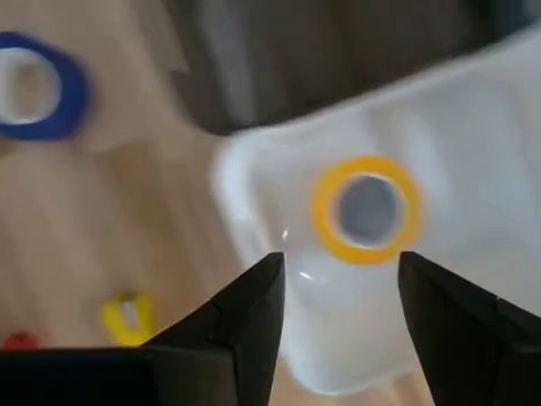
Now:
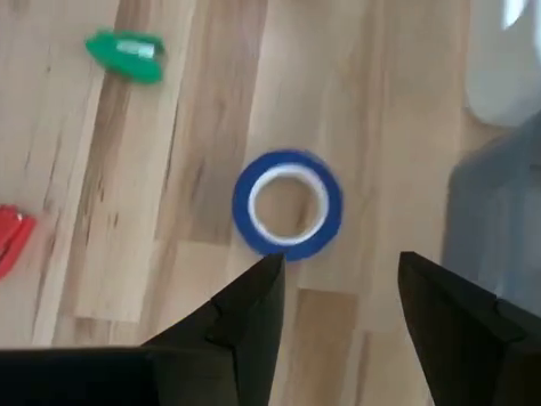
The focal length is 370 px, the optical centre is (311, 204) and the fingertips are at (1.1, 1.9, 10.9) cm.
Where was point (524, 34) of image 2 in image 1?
out of view
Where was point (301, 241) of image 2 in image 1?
[47, 116]
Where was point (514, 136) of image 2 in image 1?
out of view
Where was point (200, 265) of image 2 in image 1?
[3, 181]
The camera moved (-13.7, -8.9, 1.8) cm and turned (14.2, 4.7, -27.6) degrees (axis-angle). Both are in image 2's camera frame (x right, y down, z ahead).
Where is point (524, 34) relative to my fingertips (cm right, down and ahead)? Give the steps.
Match in image 1: out of view, so can't triangulate
Depth ≈ 18.0 cm
Right of the camera ≈ 10.5 cm
Down from the camera ≈ -8.4 cm
From the fingertips = (right, down, depth) - fingertips = (10.5, -8.4, 18.0) - (1.1, 1.9, 10.9) = (9.4, -10.3, 7.1) cm
Between the fingers? no
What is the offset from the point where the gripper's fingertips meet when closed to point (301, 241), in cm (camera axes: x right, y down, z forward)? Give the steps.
Match in image 1: (47, 116)
Lens distortion: small
Without the rotation = (47, 116) rotated by (-14.2, -4.7, 27.6) degrees = (70, 87)
Shift in x = 70 - 301 = -231 px
Pixels from centre = 70 - 311 = -241 px
Depth = (focal length × move right - pixels from centre × move ahead) / shift = (370 × (-13.7) - (-241) × 1.8) / (-231) = (-5069 - (-433.8)) / (-231) = -4635.2 / (-231) = 20.1 cm
Right of the camera = (x - centre x) × depth / focal length = (301 - 311) × 20.1 / 370 = -0.5 cm
Down from the camera = (y - centre y) × depth / focal length = (241 - 204) × 20.1 / 370 = 2.0 cm
From the fingertips = (right, down, depth) - fingertips = (-0.5, 2.0, 20.1) - (1.1, 1.9, 10.9) = (-1.6, 0.1, 9.2) cm
Between the fingers? no
